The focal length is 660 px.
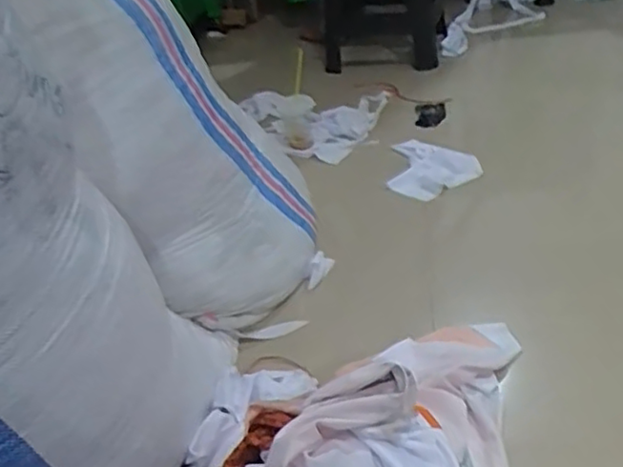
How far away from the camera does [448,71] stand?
7.281ft

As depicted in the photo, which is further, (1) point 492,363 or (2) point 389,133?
(2) point 389,133

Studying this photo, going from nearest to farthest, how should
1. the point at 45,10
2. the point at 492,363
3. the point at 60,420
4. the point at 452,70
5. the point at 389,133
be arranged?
the point at 60,420 → the point at 45,10 → the point at 492,363 → the point at 389,133 → the point at 452,70

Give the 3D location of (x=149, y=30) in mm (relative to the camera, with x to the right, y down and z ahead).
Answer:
(-216, -271, 913)

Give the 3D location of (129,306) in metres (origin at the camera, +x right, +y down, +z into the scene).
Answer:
(-0.205, 0.082, 0.756)

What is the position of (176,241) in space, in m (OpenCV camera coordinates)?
(-0.203, 0.013, 1.018)

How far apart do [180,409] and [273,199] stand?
455mm

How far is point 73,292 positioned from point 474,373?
552 mm

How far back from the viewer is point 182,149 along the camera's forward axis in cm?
96.9

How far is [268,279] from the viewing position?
111.2 cm

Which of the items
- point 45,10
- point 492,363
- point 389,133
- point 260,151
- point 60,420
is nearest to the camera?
point 60,420

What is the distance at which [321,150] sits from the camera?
1.67 metres

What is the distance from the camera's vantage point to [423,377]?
89.6 cm

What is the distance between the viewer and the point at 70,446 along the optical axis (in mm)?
653

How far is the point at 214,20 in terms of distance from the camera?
2499mm

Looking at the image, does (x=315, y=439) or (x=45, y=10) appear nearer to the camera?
(x=315, y=439)

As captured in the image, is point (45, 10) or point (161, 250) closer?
point (45, 10)

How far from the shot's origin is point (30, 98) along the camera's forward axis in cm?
57.7

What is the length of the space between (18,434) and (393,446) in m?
0.39

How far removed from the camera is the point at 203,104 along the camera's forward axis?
1.02 metres

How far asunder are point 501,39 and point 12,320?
2.05m

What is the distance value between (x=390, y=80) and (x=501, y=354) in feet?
4.60

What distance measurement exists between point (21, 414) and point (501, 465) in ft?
1.85
